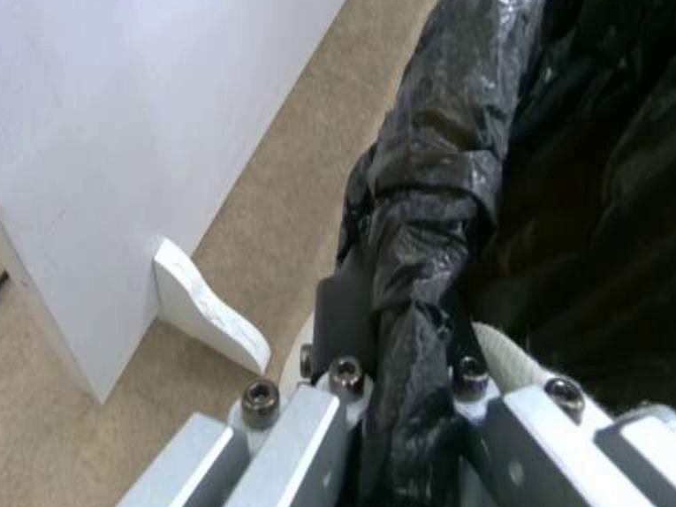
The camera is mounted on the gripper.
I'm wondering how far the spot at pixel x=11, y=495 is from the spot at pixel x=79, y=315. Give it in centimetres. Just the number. 19.2
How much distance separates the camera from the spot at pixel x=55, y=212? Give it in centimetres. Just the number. 27.9
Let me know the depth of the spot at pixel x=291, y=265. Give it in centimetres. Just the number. 60.3
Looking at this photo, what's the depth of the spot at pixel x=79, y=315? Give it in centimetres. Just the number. 34.9
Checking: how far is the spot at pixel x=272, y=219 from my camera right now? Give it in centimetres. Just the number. 62.0
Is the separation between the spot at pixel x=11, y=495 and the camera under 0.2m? no
